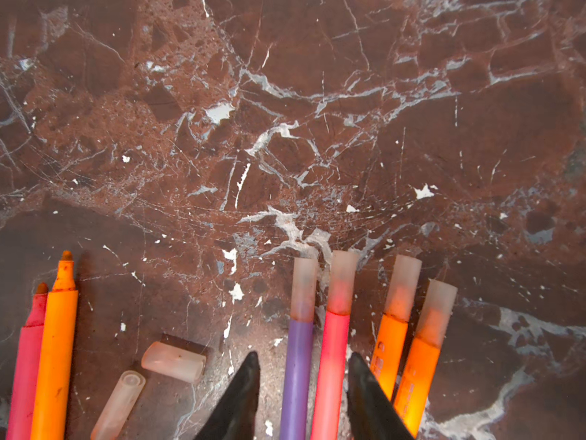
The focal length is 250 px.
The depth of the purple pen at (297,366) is 14.8 centimeters.
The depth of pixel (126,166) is 19.0 centimeters.
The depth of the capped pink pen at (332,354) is 14.6 centimeters.
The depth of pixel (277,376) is 15.9 centimeters.
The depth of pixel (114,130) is 19.5 centimeters.
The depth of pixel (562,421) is 14.0 centimeters.
